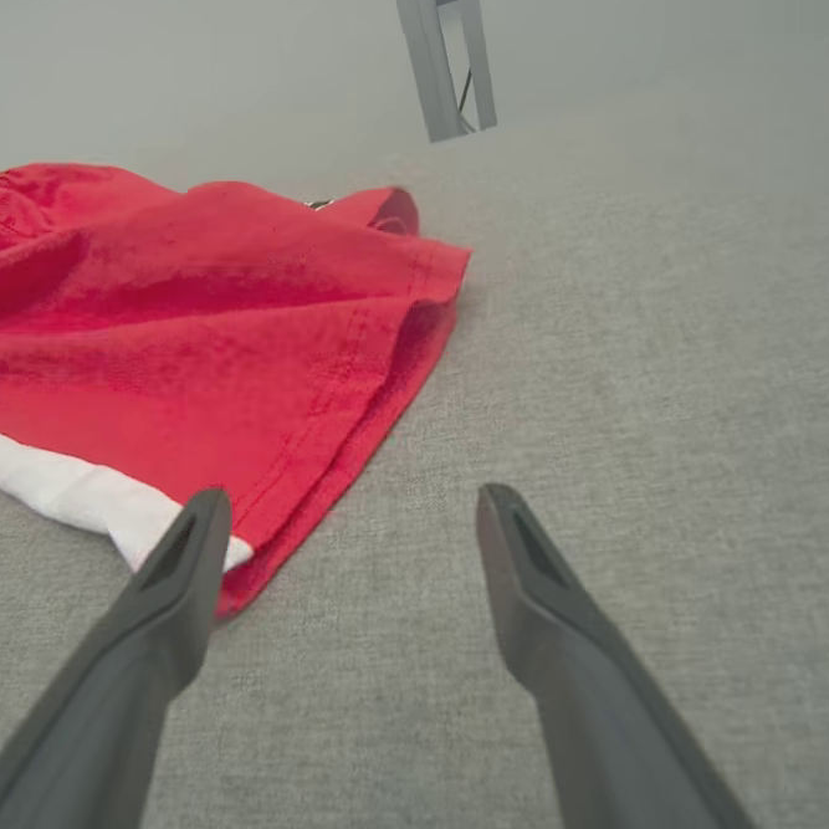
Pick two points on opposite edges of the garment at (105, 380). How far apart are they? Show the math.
True span ≈ 13.5 cm
Edge pixels: (25, 501), (237, 183)
Span in the image = √((237 − 25)² + (501 − 183)²) = 382 px
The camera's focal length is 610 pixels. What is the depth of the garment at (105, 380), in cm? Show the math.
Distance = focal length × true span ÷ span in the image = 610 × 13.5 ÷ 382 = 21.6 cm
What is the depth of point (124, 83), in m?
0.608
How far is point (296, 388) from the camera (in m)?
0.193
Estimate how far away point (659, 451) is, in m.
0.148
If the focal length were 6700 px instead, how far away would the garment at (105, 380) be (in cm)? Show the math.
Distance = focal length × true span ÷ span in the image = 6700 × 13.5 ÷ 382 = 236.8 cm
